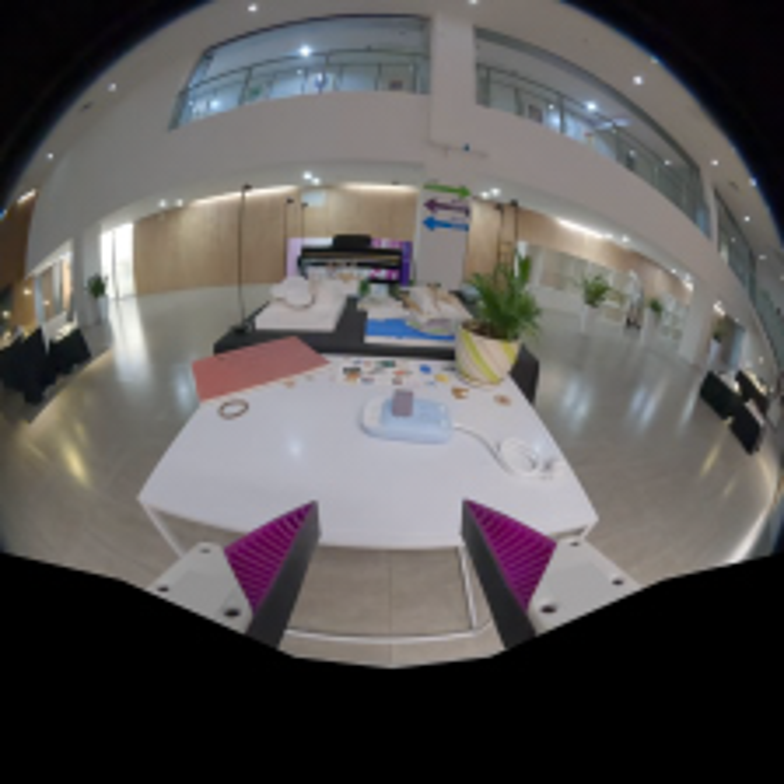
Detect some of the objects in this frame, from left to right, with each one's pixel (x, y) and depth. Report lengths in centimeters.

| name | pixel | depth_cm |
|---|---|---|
| red folder | [222, 376] | 73.7 |
| light blue power strip | [428, 421] | 60.3 |
| potted green plant | [488, 344] | 72.6 |
| potted green plant | [596, 288] | 421.8 |

